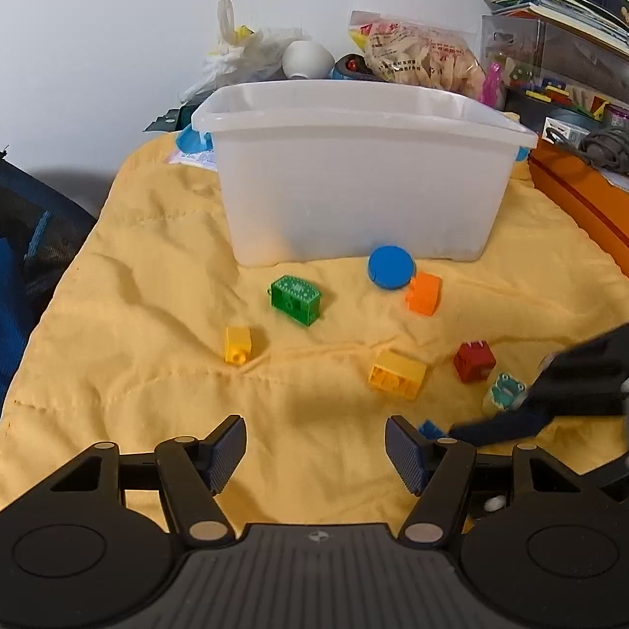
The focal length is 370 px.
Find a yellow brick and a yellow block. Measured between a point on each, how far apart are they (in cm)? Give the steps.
Yellow brick: pixel (237, 336), depth ≈ 23.5 cm
Yellow block: pixel (395, 373), depth ≈ 21.7 cm
Gap across the image ≈ 10.1 cm
Depth gap = 23.5 − 21.7 = 1.8 cm
Total distance = √(gap across the image² + depth gap²) = √(10.1² + 1.8²) = 10.3 cm
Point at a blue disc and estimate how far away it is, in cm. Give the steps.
Location: (390, 265)
Opposite edges: (368, 267), (415, 267)
Size in pixels = 415 − 368 = 47 px
Real size ≈ 4.0 cm
Distance = focal length × real size / size in pixels = 370 × 4.0 / 47 = 31.5 cm
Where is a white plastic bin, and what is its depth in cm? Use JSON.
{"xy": [327, 168], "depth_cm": 24.7}
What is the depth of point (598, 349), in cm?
14.4
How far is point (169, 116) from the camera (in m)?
0.55
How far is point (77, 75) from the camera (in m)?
0.51
